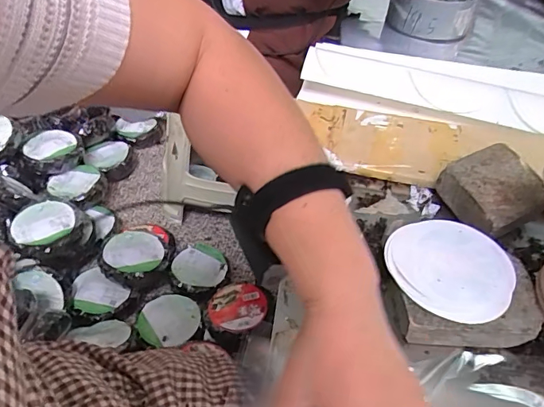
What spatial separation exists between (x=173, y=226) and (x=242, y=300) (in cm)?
42.9

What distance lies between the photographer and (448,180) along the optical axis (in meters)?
0.59

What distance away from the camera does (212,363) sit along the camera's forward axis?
1.577ft

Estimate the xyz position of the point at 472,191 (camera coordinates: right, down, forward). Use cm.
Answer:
(24.9, -1.4, 56.8)

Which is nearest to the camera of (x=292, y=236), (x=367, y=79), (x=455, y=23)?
(x=292, y=236)

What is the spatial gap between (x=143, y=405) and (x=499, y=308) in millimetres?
358

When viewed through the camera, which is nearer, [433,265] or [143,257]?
[433,265]

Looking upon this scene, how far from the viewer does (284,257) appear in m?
0.33

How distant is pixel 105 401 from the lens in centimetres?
34.9

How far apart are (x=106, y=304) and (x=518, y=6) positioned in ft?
4.47

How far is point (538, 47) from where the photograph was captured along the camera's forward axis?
1056mm

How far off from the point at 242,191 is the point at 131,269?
86.3 centimetres

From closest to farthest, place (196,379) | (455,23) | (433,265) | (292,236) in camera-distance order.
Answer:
(292,236) → (196,379) → (433,265) → (455,23)

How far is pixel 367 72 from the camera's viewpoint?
2.519 feet

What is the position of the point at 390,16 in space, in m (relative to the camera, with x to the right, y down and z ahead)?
(0.274, -0.435, 1.058)

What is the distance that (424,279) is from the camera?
48.4 centimetres

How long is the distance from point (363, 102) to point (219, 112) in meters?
0.52

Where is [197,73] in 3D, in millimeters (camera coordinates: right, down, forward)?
(-52, -90, 316)

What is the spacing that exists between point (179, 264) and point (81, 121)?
0.65 m

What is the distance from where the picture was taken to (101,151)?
1514 mm

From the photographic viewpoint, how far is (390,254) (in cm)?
50.8

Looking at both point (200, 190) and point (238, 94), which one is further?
point (200, 190)
